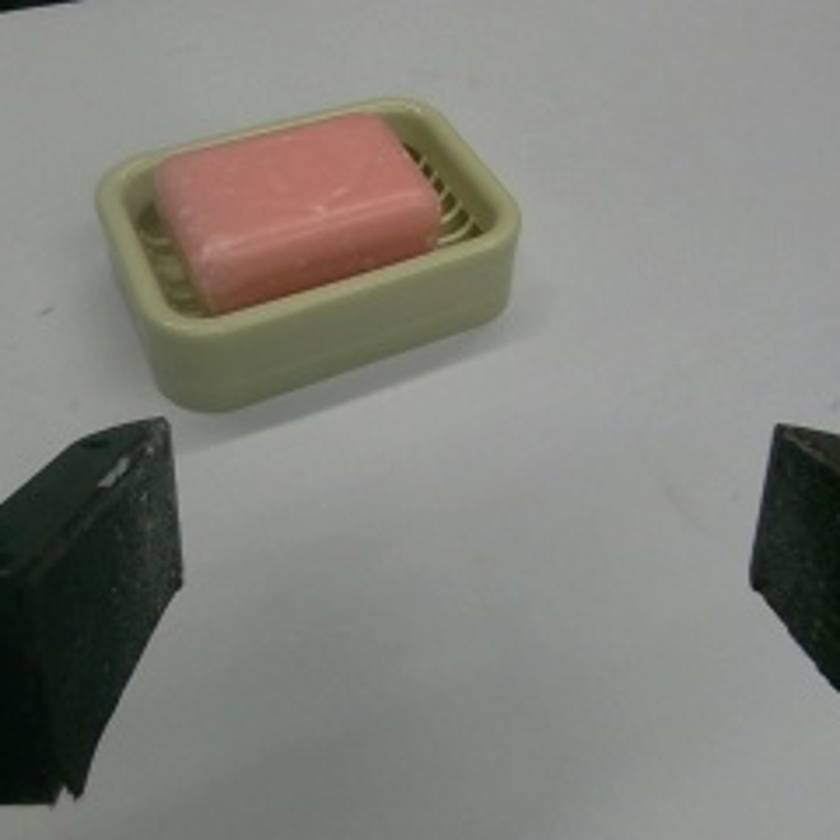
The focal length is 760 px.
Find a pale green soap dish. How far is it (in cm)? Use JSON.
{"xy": [236, 358], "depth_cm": 21.5}
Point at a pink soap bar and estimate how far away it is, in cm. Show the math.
Pixel: (295, 204)
Edge pixels: (175, 241), (418, 171)
Size in pixels = √((418 - 175)² + (241 - 171)²) = 253 px
Actual size ≈ 7.4 cm
Distance = focal length · actual size / size in pixels = 760 · 7.4 / 253 = 22.2 cm
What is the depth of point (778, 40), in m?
0.374
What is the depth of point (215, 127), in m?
0.307
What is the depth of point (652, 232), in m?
0.287
